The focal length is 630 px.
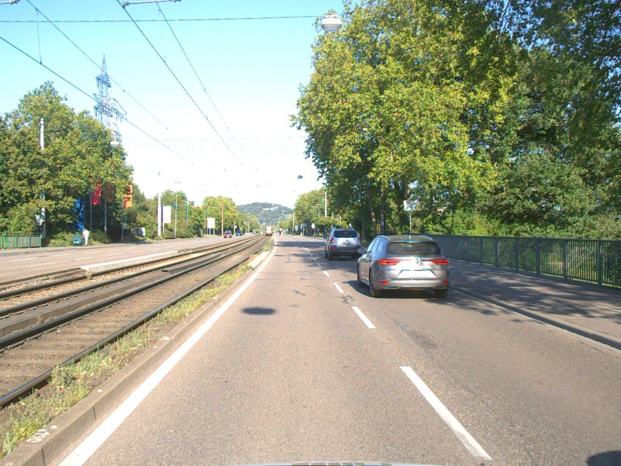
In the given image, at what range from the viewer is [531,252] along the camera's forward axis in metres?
21.3

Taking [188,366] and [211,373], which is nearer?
[211,373]

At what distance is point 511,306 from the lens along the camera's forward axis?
13.0 metres

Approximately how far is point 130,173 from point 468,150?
34859 millimetres

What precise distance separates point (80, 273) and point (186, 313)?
539 inches

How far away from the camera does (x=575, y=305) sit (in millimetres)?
12500

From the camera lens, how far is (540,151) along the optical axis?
5500cm

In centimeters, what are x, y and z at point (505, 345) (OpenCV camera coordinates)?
(267, 147, 857)

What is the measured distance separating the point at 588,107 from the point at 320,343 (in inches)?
550

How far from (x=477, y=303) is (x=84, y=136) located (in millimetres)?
59603

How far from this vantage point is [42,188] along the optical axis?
5658cm

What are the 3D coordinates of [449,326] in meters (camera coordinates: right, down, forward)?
(2.31, 1.48, 10.46)

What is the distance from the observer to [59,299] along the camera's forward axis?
15240 mm

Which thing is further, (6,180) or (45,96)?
(45,96)

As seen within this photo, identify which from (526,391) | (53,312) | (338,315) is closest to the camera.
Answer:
(526,391)

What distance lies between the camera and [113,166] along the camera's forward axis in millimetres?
66004

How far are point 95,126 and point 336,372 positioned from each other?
61872 mm

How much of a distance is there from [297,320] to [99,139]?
5947cm

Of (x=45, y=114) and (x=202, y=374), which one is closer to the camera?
(x=202, y=374)

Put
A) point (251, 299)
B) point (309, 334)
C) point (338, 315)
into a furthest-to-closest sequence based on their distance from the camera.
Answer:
point (251, 299), point (338, 315), point (309, 334)

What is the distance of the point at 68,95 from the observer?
65094 millimetres

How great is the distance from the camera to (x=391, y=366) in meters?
7.20

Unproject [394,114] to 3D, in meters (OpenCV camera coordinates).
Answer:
(6.88, -9.24, 51.27)
